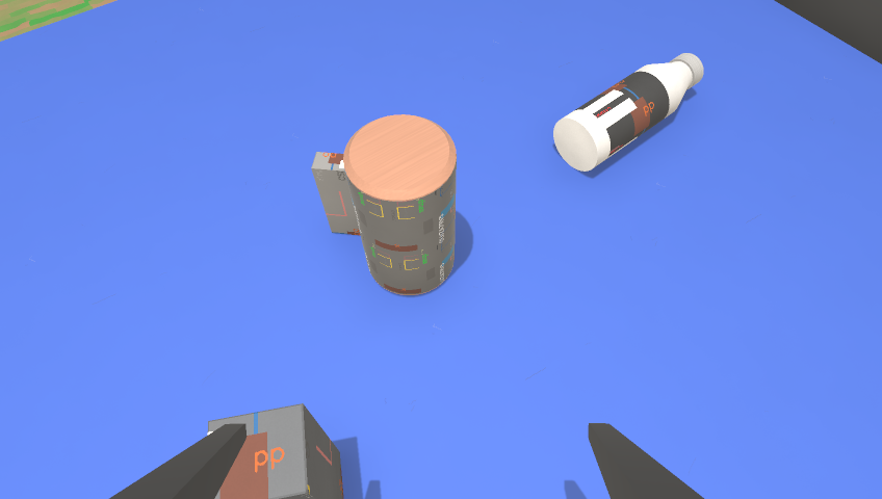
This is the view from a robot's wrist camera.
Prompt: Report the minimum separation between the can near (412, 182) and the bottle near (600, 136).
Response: 5.1 inches

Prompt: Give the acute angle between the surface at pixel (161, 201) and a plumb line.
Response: 90°

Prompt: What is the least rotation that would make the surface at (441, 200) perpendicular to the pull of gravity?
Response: 90°

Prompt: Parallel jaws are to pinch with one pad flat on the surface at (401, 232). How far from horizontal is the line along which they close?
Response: 0°

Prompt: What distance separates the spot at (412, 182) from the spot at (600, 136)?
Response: 7.7 inches

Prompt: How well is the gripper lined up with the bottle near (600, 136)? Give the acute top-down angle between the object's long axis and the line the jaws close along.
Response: 39°

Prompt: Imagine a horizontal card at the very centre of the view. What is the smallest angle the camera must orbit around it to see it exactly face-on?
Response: 32°

